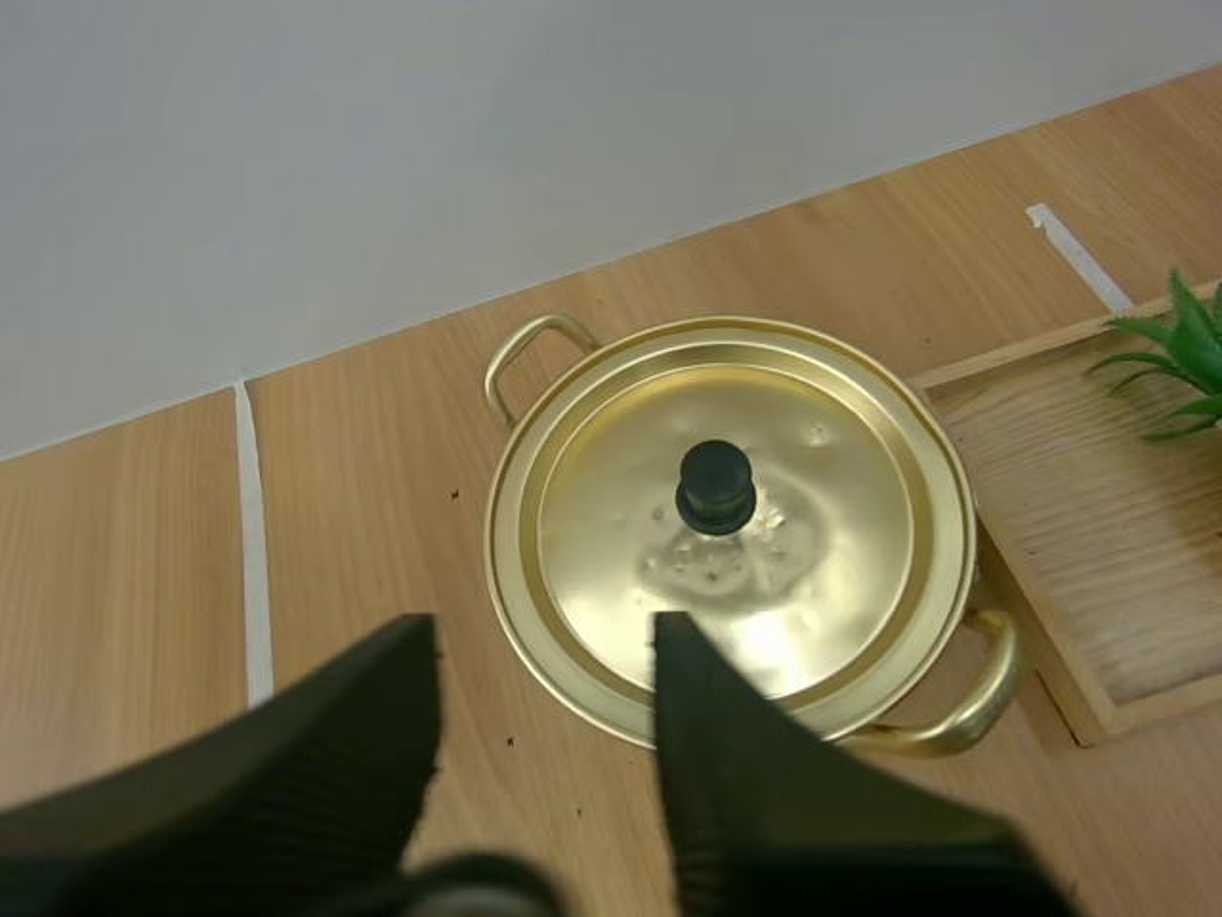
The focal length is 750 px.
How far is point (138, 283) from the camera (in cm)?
35.0
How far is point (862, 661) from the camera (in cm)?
23.2
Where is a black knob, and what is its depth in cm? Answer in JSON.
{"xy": [715, 486], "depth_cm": 23.9}
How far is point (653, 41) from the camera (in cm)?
32.4
